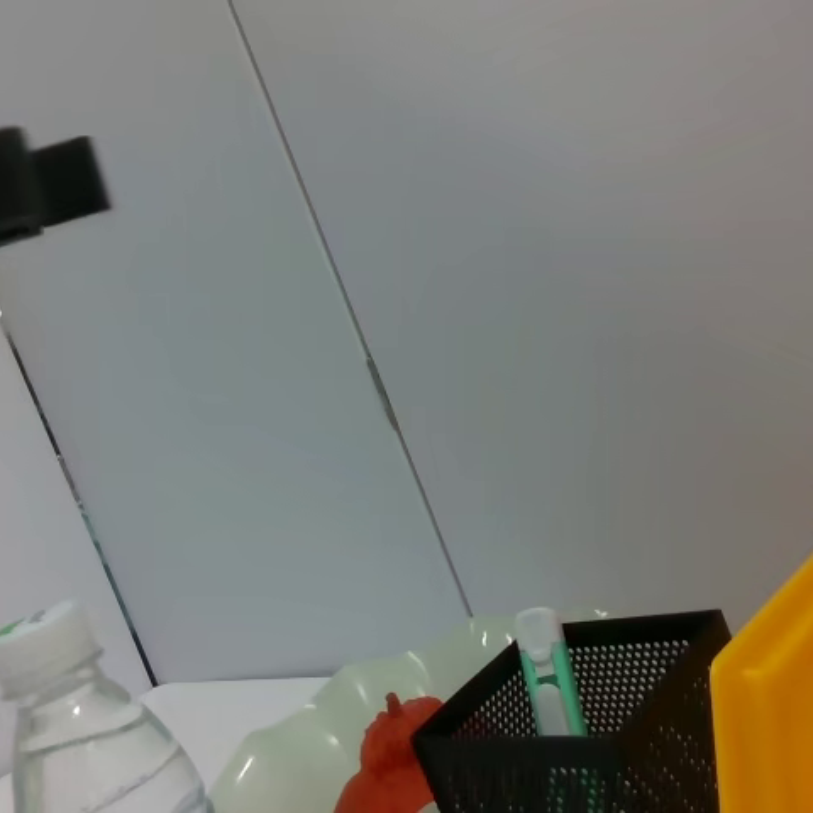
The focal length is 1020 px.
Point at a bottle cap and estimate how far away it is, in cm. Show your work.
Position in the image: (51, 642)
Opposite edges: (25, 616), (56, 677)
Size in the image = sqrt((56 - 25)^2 + (677 - 616)^2) = 68 px
Physical size ≈ 2.2 cm
Depth = focal length * physical size / size in the image = 1020 * 2.2 / 68 = 33.0 cm
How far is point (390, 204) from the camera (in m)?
0.605
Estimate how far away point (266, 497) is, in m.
0.766
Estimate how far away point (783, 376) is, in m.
0.487
